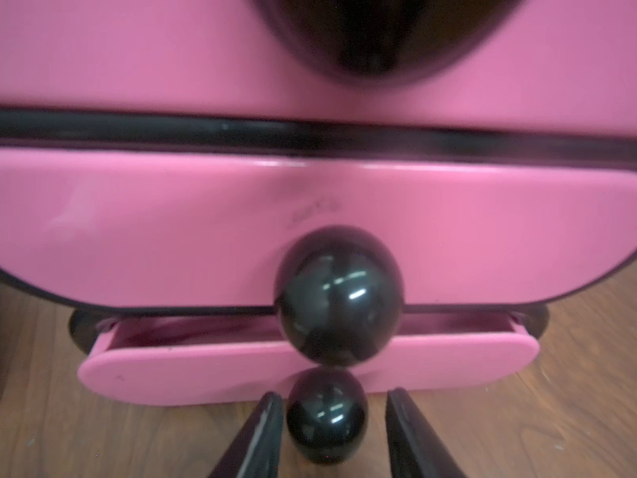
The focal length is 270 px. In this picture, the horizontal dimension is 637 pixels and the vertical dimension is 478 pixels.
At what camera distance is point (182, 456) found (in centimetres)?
11.6

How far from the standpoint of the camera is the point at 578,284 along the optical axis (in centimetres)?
8.0

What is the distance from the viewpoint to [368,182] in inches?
2.35

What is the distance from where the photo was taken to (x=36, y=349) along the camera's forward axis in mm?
148

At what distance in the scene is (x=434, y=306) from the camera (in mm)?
87

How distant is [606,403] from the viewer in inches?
4.98

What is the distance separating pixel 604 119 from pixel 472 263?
4.0cm

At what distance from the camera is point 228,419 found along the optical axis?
12.4 cm

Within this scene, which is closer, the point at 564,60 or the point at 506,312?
the point at 564,60

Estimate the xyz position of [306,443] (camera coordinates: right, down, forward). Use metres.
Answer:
(-0.003, 0.058, 0.081)

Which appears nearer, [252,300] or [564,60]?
[564,60]

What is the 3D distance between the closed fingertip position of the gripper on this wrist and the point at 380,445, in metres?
0.045

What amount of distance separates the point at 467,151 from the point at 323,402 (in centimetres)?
7.6

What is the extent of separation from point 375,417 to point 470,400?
5.0cm

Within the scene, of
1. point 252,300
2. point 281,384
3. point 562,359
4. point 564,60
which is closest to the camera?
point 564,60

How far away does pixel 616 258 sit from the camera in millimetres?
72

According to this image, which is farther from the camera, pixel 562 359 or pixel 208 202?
pixel 562 359

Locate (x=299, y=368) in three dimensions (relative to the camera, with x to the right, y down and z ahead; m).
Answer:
(-0.006, 0.045, 0.098)

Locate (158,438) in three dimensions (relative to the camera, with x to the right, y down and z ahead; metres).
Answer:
(-0.069, 0.082, 0.120)

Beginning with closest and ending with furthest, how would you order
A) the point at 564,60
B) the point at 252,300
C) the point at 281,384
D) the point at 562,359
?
the point at 564,60
the point at 252,300
the point at 281,384
the point at 562,359

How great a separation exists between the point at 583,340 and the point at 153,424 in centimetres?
23.5

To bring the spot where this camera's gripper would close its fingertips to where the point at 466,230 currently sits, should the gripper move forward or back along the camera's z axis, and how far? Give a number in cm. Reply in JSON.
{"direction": "back", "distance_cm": 2.7}

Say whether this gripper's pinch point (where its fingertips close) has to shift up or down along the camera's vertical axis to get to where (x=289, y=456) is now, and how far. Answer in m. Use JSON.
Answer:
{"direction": "down", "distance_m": 0.035}

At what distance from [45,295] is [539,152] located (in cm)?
13.3

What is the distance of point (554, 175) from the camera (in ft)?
0.189

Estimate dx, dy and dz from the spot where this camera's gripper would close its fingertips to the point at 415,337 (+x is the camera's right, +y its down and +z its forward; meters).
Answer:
(0.027, -0.020, -0.005)

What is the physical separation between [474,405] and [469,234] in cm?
10.5
